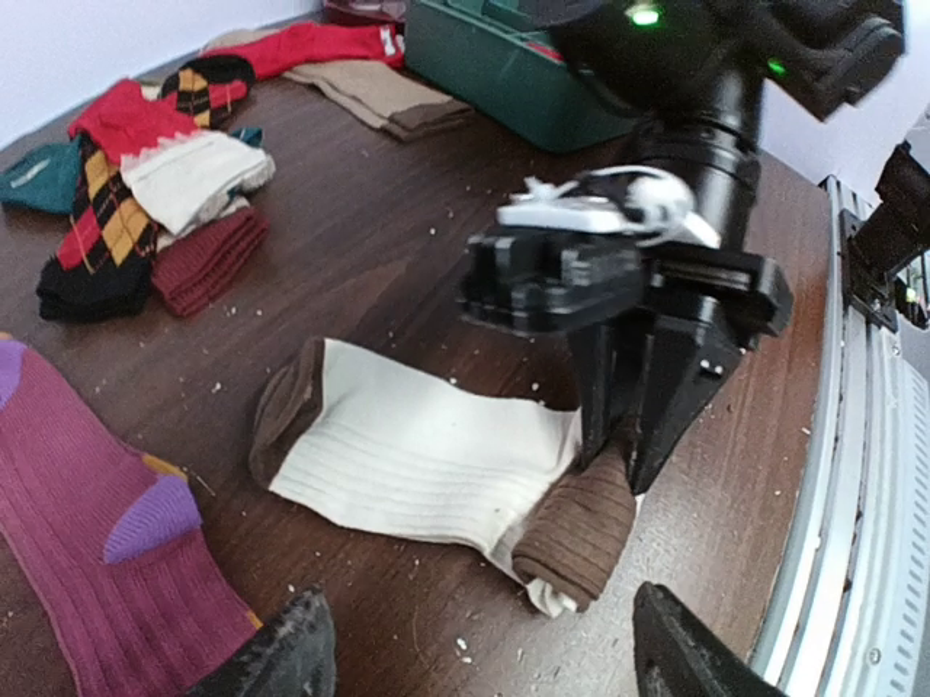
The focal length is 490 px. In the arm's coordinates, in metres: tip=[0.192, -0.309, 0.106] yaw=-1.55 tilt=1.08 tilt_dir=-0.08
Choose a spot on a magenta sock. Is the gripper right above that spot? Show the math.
Magenta sock: pixel (98, 516)
Going straight down, the gripper lands at: (441, 638)
Gap right in the image: about -0.146 m
Gap up in the image: about 0.025 m
Image right, in the arm's axes = (cos(yaw), sin(yaw)) = (cos(-1.55), sin(-1.55)) = (0.021, -1.000)
Image up, in the arm's axes = (-sin(yaw), cos(yaw)) = (1.000, 0.021)
Move = gap right * image right + gap up * image up = -0.146 * (0.021, -1.000) + 0.025 * (1.000, 0.021) = (0.022, 0.147) m
Goal = tip + move = (0.192, -0.309) + (0.022, 0.147) = (0.214, -0.162) m
Length of the move = sqrt(0.022^2 + 0.147^2) = 0.149 m
Lined up (within 0.02 m)? 0.149 >= 0.02, so no
